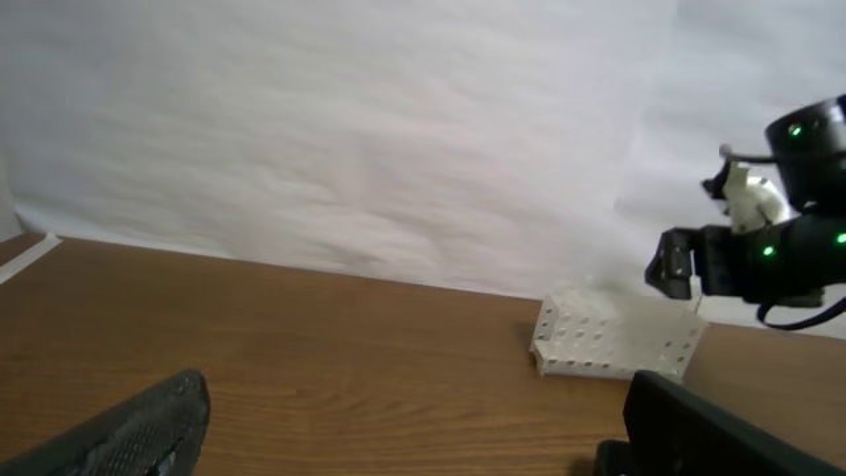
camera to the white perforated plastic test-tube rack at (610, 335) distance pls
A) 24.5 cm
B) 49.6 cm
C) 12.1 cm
B
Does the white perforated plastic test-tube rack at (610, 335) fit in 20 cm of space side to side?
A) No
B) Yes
B
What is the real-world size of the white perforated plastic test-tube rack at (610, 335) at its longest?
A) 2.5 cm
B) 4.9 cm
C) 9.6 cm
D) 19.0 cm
D
